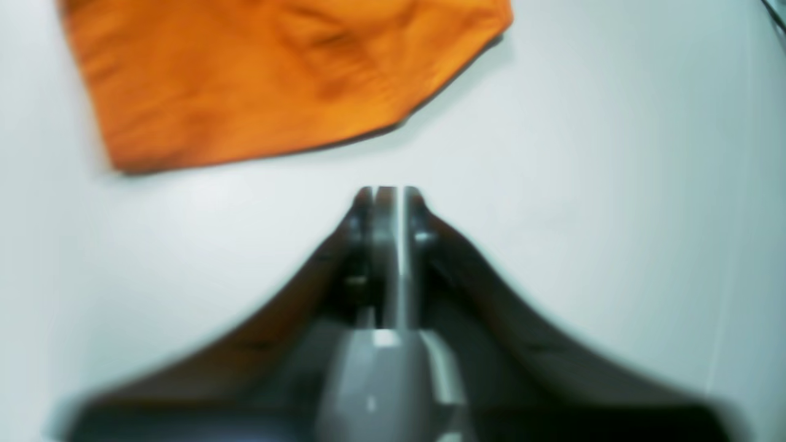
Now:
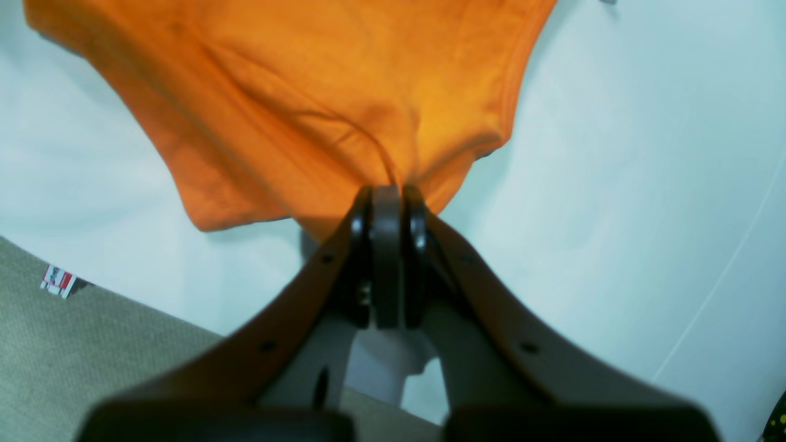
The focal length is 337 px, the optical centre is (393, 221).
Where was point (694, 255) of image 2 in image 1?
[699, 341]
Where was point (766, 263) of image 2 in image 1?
[766, 323]
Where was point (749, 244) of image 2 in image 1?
[743, 311]
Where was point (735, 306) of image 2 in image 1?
[757, 377]
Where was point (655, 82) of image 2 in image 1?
[601, 199]
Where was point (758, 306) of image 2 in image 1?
[778, 368]
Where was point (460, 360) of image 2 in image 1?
on the gripper
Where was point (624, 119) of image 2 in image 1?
[586, 240]
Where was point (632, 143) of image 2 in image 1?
[601, 258]
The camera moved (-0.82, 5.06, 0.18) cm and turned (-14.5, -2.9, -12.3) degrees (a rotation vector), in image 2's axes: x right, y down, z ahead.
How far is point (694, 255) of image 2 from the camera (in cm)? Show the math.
In image 1: (699, 341)
Lens distortion: small
Corrected for the turn = (699, 341) rotated by (14.5, 2.9, 12.3) degrees = (682, 316)
Parallax in y = 316 − 255 = 61 px
Pixels from centre = 316 − 221 = 95 px
Depth = (focal length × move down − pixels from centre × move ahead) / parallax = (337 × 5.06 − 95 × 0.18) / 61 = (1705.22 − 17.1) / 61 = 1688.12 / 61 = 27.7 cm
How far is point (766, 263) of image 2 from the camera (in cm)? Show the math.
In image 1: (766, 323)
Lens distortion: too large to triangulate
Depth ≈ 30.5 cm
